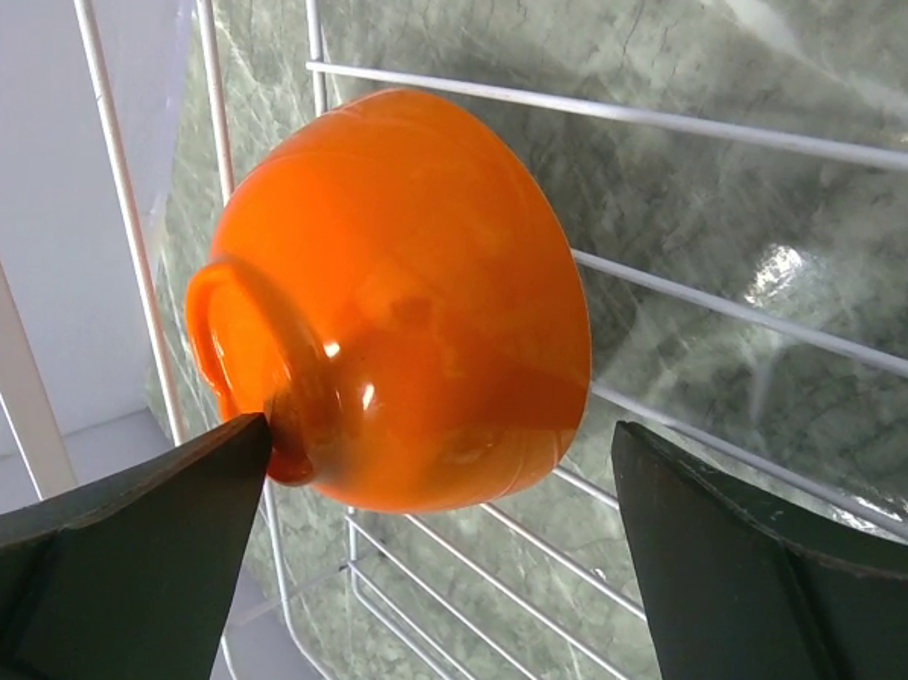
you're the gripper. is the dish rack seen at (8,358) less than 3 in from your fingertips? no
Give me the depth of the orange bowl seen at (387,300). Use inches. 4.4
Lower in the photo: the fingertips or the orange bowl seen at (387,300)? the fingertips
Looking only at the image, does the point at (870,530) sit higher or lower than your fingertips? lower
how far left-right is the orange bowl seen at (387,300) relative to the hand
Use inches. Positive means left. 0.3
